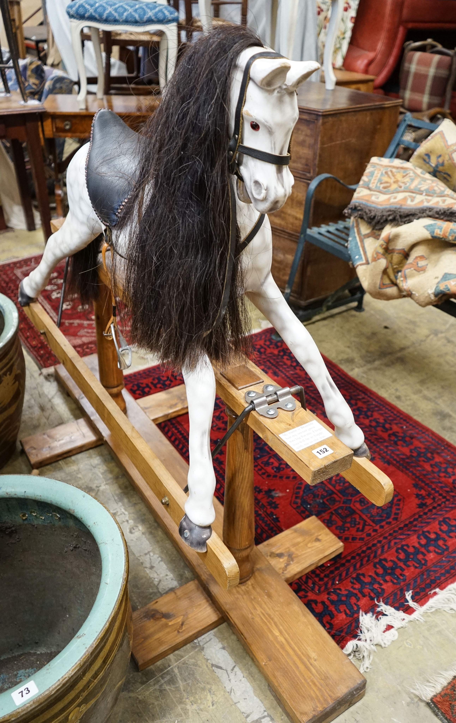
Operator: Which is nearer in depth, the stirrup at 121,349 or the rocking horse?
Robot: the rocking horse
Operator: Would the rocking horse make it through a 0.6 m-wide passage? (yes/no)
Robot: yes
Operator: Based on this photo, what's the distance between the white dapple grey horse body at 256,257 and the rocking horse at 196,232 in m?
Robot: 0.16 m
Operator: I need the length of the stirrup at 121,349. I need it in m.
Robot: 0.11 m
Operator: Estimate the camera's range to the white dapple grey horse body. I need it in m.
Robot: 1.39 m
